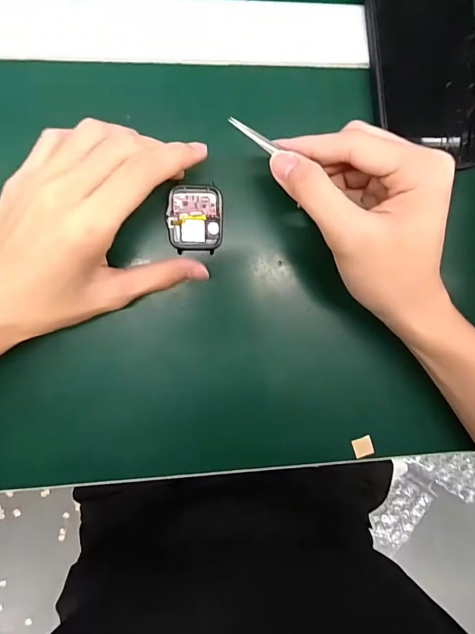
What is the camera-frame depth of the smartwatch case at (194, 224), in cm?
26.7
